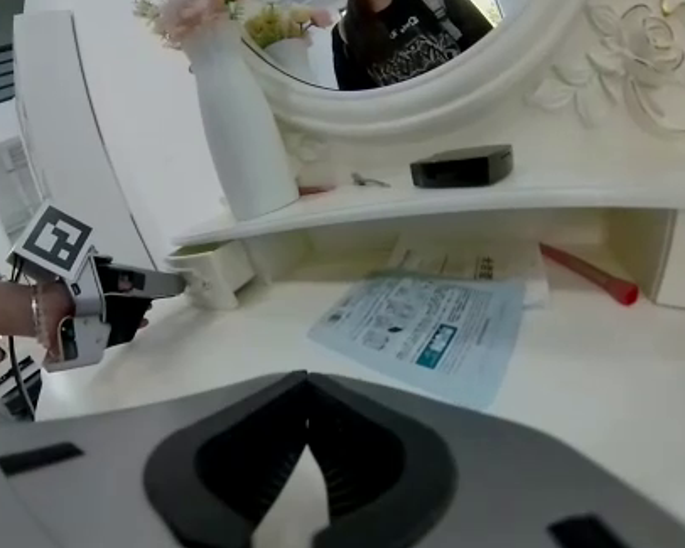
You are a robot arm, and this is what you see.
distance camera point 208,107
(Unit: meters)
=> Its depth is about 0.227 m.
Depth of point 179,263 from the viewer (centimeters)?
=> Its depth is about 28.5 cm.
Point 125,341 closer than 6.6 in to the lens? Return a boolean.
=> false
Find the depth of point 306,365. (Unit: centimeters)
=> 19.0 cm.
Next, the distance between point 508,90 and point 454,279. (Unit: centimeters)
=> Close to 18.0 cm.
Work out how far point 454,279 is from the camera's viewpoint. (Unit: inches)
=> Around 8.7 in.
